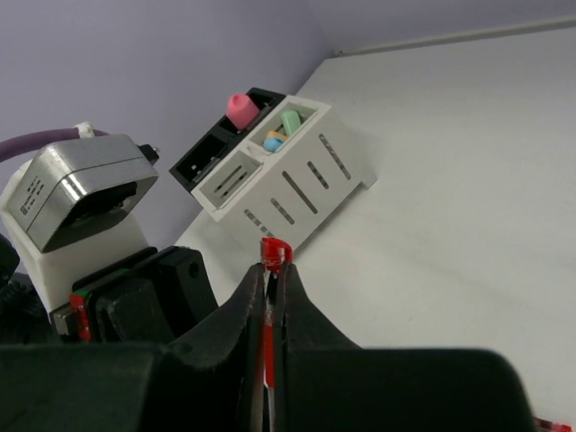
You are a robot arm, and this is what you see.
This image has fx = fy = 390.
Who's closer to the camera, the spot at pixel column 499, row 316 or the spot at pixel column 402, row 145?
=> spot at pixel column 499, row 316
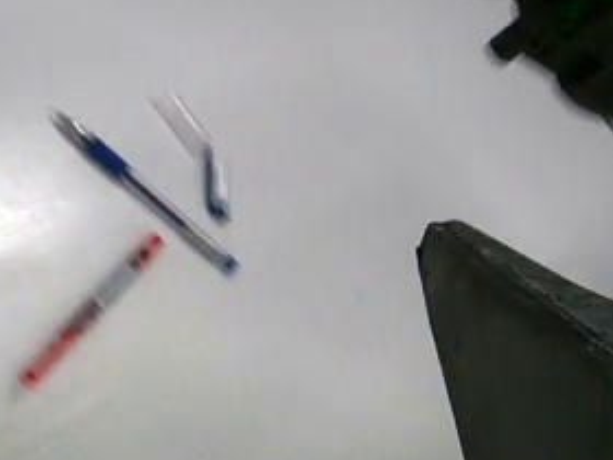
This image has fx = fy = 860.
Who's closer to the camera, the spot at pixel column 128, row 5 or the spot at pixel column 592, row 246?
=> spot at pixel column 128, row 5
